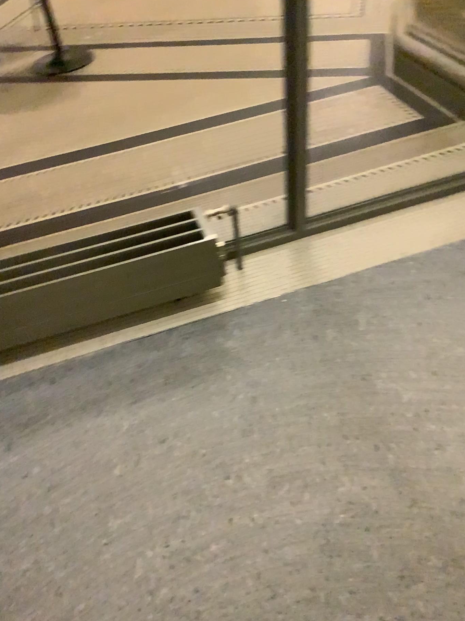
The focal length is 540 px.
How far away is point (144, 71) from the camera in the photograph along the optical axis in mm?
3657

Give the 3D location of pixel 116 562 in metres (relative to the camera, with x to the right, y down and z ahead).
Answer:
(-0.28, 0.61, 1.32)

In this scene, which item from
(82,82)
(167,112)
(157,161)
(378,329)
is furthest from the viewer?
(82,82)

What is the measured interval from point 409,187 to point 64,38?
11.1 feet

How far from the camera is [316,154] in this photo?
103 inches

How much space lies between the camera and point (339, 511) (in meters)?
1.36

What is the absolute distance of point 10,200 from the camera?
2614 millimetres

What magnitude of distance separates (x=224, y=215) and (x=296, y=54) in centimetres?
64

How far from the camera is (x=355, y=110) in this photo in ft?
9.66

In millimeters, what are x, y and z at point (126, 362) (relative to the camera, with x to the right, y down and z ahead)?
(-348, 170, 1784)

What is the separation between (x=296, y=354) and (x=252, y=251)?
557mm

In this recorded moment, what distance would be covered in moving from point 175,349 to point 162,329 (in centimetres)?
11

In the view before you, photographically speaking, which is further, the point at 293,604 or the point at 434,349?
the point at 434,349

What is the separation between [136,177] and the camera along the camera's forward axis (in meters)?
2.66

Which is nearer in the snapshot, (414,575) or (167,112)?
(414,575)

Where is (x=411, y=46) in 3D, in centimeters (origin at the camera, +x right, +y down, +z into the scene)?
(96, -142, 291)

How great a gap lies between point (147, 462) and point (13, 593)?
434mm

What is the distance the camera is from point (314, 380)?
5.47ft

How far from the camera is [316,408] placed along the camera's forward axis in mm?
1593

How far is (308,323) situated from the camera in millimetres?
1830

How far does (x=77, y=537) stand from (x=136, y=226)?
1042 millimetres

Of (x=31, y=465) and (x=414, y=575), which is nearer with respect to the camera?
(x=414, y=575)

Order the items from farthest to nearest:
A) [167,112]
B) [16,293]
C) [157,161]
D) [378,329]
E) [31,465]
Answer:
[167,112], [157,161], [378,329], [16,293], [31,465]
